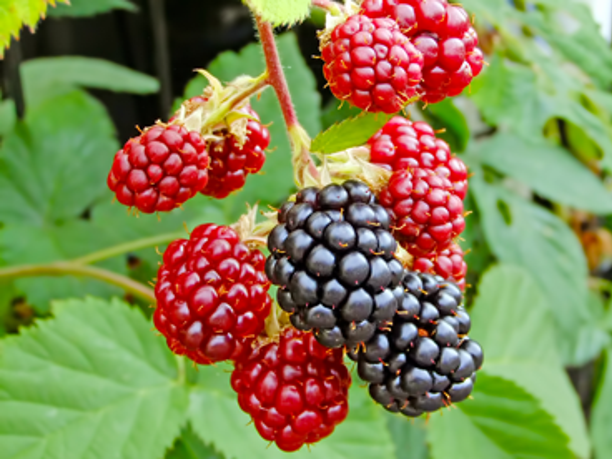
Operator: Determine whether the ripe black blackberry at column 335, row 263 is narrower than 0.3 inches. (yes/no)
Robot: no
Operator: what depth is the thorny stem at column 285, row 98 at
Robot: about 7 inches
